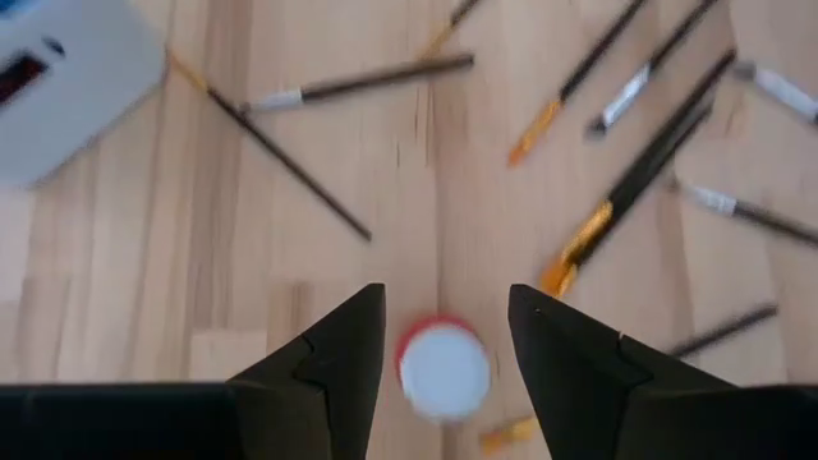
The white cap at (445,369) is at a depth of twelve centimetres.
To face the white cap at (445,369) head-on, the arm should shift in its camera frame down.
